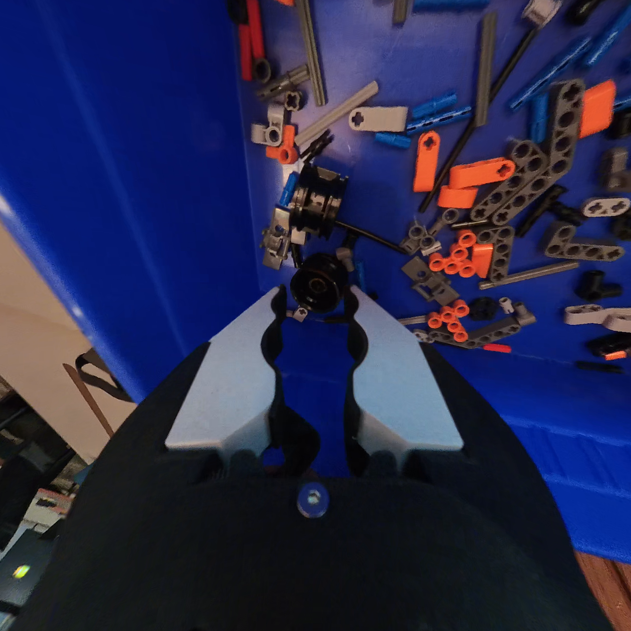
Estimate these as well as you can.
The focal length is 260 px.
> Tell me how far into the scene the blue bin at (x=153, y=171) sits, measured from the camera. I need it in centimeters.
8.5 cm.
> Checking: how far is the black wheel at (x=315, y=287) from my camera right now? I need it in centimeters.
Close to 15.8 cm.
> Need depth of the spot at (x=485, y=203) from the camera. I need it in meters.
It's about 0.120 m away.
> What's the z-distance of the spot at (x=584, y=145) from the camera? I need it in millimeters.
Approximately 106 mm.
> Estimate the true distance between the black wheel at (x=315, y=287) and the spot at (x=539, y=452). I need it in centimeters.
It comes to 14.7 cm.
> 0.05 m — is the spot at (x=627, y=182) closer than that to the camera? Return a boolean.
false
